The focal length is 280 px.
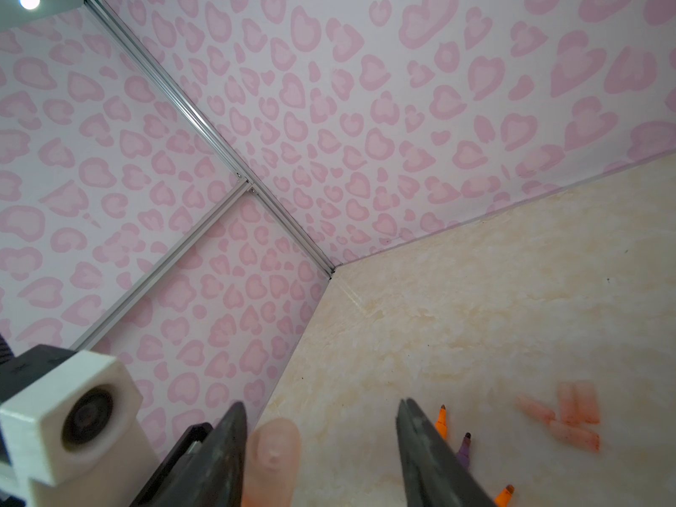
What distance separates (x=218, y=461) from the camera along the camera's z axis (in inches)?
2.64

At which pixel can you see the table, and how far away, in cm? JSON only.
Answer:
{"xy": [533, 286], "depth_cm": 44.8}

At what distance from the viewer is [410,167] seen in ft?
2.20

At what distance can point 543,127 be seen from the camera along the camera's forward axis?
525 mm

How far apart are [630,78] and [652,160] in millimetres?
126

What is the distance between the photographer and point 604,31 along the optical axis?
426 mm

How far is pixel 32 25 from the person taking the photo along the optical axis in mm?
604

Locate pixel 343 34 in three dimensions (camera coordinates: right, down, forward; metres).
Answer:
(0.009, -0.397, 0.555)

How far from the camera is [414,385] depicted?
462mm

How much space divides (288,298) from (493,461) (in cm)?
66.8

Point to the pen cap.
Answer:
[273, 457]

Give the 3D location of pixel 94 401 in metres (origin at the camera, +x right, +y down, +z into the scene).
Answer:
(-0.094, 0.053, 0.103)

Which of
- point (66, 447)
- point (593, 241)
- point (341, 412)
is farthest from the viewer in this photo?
point (341, 412)

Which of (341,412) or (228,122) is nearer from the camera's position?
(341,412)

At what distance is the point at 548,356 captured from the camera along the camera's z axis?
369 mm

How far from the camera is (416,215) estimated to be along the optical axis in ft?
2.45

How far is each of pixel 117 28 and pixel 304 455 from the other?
3.401 feet

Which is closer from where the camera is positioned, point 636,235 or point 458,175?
point 636,235

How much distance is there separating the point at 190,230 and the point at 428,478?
766 mm
